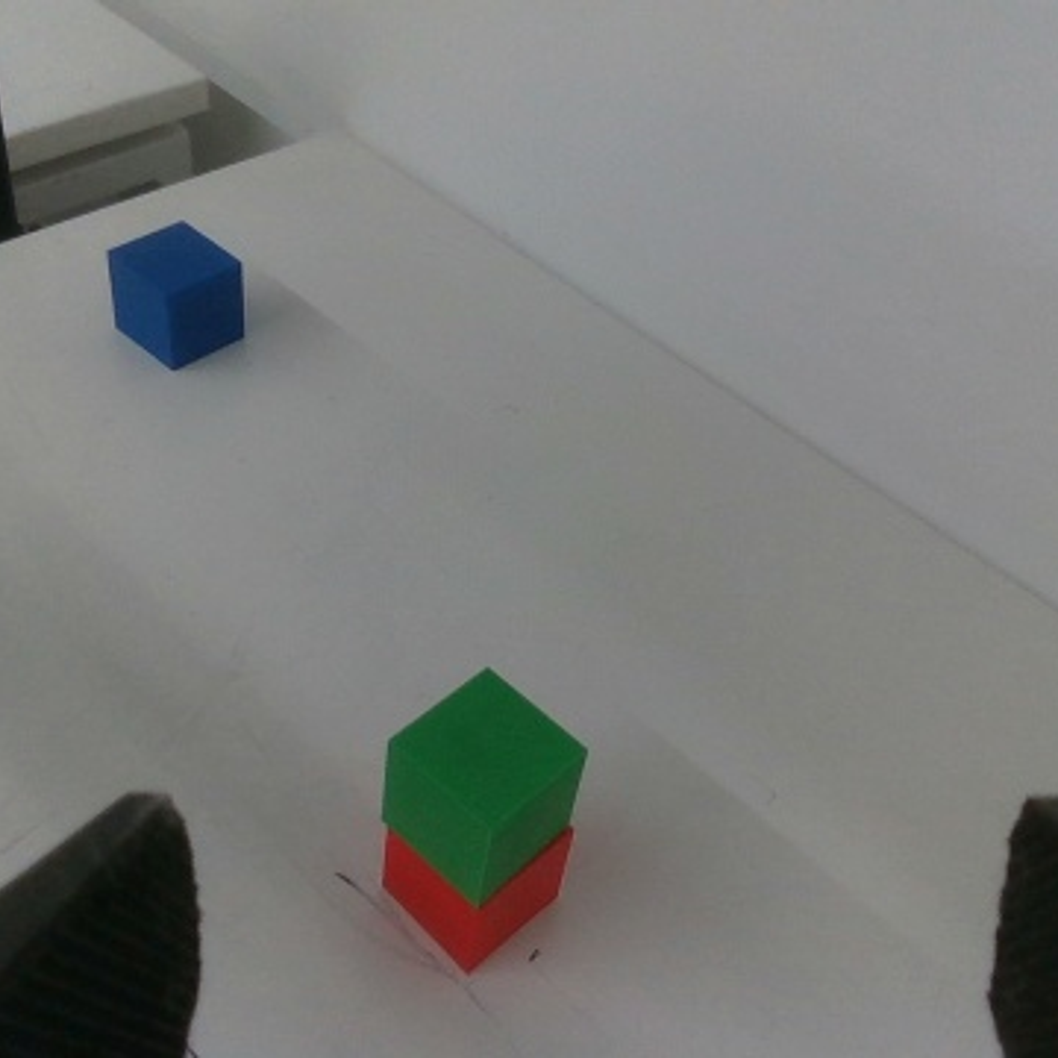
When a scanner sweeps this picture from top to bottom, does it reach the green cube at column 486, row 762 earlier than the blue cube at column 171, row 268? no
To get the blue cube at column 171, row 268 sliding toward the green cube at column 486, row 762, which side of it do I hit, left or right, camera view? left
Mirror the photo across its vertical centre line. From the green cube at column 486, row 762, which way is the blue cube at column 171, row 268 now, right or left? right
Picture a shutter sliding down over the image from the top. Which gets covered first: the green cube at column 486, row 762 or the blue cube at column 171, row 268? the blue cube
